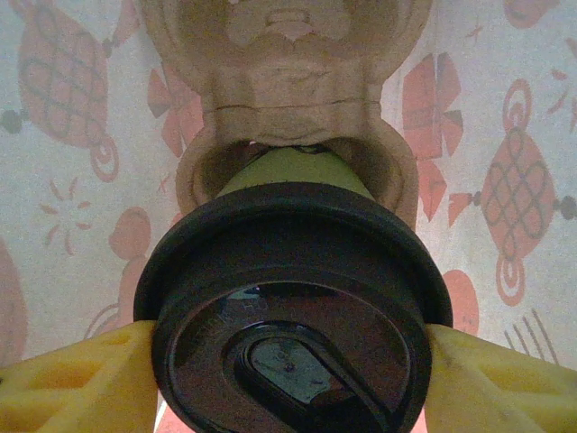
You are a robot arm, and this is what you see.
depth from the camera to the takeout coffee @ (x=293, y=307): 8 cm.
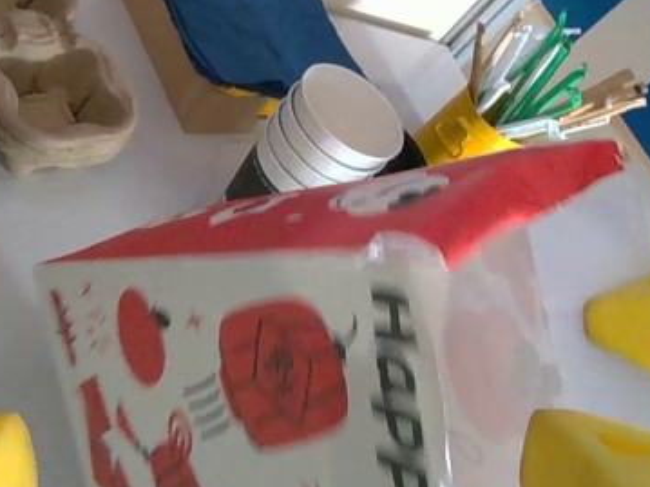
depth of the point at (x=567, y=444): 9 cm.
